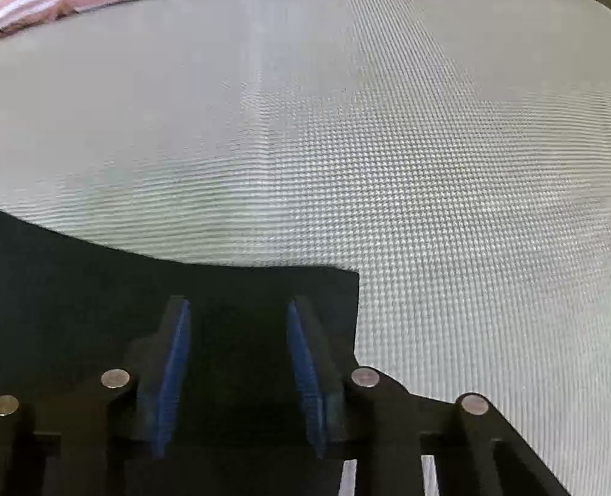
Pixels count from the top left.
> What depth would a depth sensor at the camera report for the spot at <45, 296>? Round it.
16 centimeters or so.
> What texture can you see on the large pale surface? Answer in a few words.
A fine grid-like weave
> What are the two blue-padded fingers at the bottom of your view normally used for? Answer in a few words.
Gripping objects
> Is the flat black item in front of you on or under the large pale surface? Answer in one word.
On
